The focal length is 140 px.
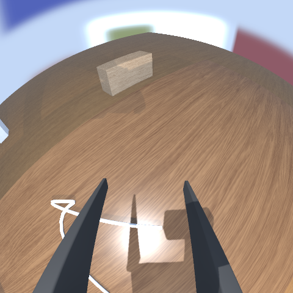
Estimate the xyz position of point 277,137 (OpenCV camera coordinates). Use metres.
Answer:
(0.344, -0.024, 0.250)

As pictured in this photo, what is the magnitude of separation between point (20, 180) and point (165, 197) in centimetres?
33.2

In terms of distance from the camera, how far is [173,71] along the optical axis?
184.0 cm

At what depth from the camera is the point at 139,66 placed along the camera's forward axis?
1.497 metres

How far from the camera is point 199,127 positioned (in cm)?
28.1

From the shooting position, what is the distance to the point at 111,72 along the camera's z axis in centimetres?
129.5

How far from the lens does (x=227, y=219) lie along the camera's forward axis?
0.559 feet

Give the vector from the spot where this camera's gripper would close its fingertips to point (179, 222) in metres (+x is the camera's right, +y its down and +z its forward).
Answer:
(0.049, 0.079, 0.062)

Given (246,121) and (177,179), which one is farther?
(246,121)

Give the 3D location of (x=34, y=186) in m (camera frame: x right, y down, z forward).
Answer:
(-0.239, 0.085, 0.220)

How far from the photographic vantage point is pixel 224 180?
209 millimetres

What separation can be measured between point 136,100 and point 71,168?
225 millimetres

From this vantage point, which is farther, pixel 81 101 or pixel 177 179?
pixel 81 101

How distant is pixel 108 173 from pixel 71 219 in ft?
0.353

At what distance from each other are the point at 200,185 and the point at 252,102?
1.125 ft

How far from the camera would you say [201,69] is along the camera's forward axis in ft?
1.496

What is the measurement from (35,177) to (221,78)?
63.6 centimetres

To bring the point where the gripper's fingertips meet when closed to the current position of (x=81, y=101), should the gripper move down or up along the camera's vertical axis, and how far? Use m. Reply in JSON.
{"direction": "up", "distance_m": 0.582}

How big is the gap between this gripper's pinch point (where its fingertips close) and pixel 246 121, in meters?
0.323

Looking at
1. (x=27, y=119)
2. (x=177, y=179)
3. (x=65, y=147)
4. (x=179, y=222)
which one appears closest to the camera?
(x=179, y=222)

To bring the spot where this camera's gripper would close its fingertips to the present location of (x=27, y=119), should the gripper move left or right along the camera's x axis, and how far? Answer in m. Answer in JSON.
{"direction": "left", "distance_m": 1.738}

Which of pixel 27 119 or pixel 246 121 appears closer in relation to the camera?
pixel 246 121

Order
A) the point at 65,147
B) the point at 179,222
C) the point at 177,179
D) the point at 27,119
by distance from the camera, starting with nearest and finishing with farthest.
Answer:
the point at 179,222 → the point at 177,179 → the point at 65,147 → the point at 27,119

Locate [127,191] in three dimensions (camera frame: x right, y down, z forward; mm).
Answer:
(-31, 72, 213)

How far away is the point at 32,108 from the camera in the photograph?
5.421ft

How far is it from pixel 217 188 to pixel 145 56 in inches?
67.63

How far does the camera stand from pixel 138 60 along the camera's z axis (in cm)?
142.2
